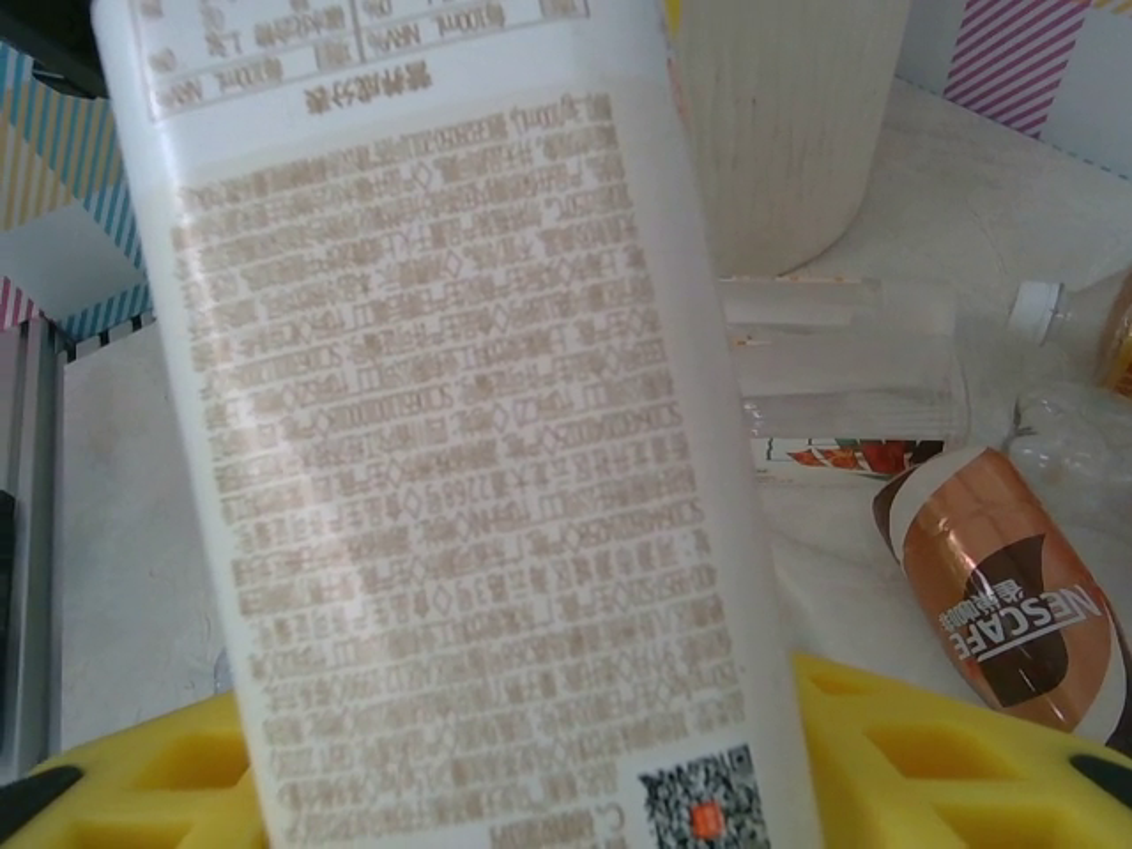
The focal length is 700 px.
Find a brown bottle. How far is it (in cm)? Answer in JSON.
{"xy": [1019, 614], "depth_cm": 24.3}
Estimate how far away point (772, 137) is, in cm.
36.2
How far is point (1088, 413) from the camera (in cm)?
29.3
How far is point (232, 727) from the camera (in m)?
0.07
